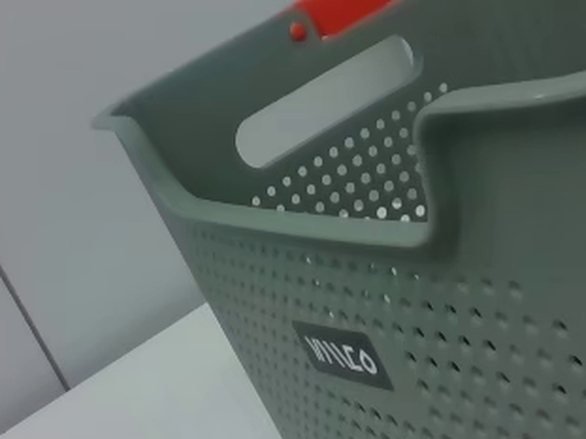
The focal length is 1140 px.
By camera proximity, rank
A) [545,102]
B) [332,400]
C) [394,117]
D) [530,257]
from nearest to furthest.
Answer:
[545,102] < [530,257] < [332,400] < [394,117]

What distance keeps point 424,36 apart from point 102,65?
0.295m

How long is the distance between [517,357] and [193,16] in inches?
22.74

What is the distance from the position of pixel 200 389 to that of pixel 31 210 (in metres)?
0.195

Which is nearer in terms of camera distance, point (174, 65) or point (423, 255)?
point (423, 255)

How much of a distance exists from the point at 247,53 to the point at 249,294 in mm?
156

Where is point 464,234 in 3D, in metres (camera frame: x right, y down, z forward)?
(0.042, 0.004, 0.281)

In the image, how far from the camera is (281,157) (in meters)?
0.568

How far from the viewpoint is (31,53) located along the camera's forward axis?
778 mm

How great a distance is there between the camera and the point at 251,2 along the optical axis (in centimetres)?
84.8

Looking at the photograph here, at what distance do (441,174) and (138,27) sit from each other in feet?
1.886

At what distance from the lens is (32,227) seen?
0.792m

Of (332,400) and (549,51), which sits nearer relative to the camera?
(332,400)

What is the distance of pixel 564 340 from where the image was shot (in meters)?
0.276

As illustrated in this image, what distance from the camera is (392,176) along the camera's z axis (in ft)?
1.931

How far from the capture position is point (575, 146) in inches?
9.18

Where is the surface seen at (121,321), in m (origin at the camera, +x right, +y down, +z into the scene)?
(-0.125, 0.075, 0.830)

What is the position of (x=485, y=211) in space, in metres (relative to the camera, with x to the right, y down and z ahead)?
(0.045, -0.002, 0.268)

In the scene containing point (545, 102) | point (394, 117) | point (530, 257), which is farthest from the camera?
point (394, 117)

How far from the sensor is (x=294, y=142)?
876mm

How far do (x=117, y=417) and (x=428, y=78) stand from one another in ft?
0.958

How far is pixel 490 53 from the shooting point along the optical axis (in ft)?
1.953
